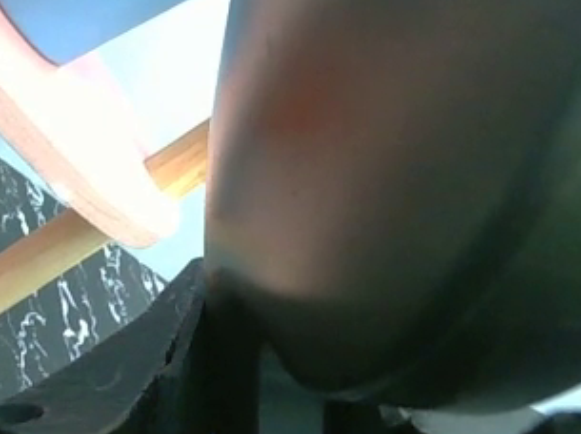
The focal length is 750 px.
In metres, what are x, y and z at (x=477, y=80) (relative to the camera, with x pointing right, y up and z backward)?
(0.015, 0.011, -0.059)

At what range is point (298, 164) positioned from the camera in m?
0.085

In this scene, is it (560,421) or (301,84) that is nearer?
(560,421)

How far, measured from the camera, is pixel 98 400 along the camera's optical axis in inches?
3.23

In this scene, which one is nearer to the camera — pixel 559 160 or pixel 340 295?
pixel 559 160

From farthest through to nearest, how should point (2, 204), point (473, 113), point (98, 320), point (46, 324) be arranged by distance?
point (98, 320)
point (2, 204)
point (46, 324)
point (473, 113)

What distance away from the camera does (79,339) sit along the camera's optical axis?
2.239 feet

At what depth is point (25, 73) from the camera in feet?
1.058

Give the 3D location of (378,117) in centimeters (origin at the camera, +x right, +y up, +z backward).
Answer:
(0.8, 1.0, -7.1)

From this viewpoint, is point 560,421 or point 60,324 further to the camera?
point 60,324

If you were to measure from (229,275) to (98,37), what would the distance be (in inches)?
11.30

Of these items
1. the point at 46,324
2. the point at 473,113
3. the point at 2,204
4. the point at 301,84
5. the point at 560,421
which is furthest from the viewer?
the point at 2,204

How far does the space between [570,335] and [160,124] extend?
2.561 feet

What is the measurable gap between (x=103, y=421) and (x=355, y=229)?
32 millimetres

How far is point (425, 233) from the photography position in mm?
64

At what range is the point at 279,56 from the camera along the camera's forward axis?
0.091 metres

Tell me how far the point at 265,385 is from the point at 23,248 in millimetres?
367

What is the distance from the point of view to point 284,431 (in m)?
0.097

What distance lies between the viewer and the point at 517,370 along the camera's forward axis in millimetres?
65

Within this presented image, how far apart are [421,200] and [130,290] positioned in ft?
2.765

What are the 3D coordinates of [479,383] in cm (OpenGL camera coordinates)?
(1.7, -1.5, -6.7)

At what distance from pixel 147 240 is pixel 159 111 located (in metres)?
0.458

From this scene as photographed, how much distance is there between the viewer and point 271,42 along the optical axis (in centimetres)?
9.4
